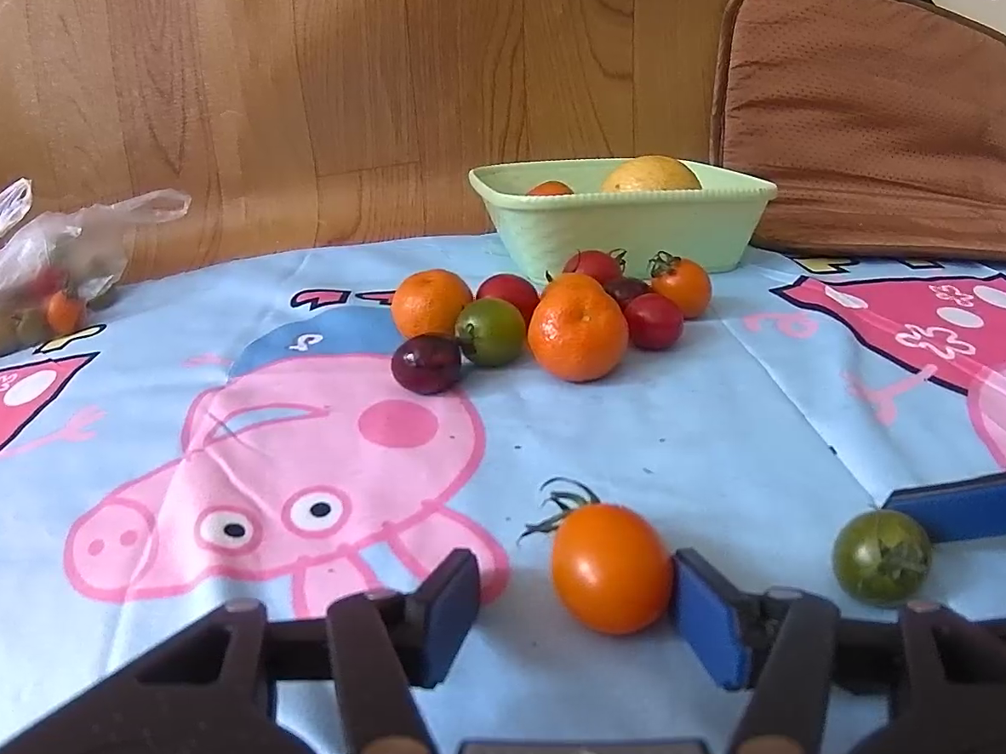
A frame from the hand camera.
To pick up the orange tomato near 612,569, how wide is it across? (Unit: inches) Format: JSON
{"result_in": 1.1}
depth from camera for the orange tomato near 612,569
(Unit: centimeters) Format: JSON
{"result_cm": 13.8}
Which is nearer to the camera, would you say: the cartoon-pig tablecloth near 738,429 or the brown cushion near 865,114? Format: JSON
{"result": "cartoon-pig tablecloth"}
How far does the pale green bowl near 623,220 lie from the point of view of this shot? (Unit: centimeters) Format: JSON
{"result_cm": 32.9}
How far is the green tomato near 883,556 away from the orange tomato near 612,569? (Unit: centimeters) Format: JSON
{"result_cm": 7.0}
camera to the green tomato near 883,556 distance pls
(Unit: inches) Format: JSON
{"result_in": 5.7}
